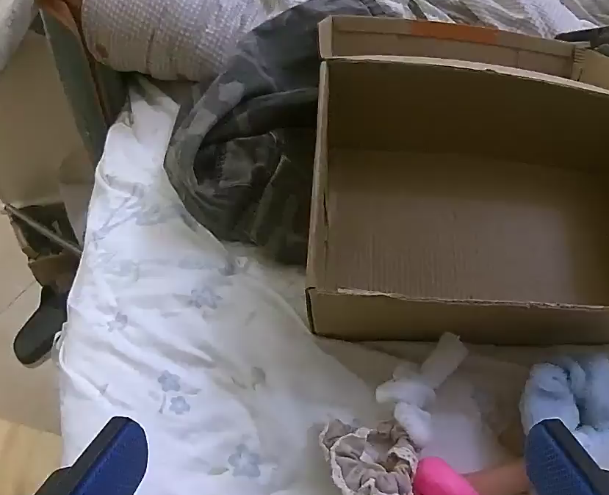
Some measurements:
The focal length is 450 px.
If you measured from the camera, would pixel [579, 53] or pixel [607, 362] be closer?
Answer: pixel [607, 362]
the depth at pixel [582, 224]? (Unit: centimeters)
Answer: 35.5 centimeters
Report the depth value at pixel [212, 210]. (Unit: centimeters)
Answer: 36.3 centimeters
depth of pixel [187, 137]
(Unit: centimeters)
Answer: 36.5 centimeters
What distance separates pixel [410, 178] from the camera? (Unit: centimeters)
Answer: 38.5 centimeters
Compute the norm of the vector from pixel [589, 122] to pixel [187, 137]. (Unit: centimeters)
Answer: 34.3 centimeters
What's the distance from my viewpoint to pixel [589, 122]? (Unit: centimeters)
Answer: 32.4 centimeters
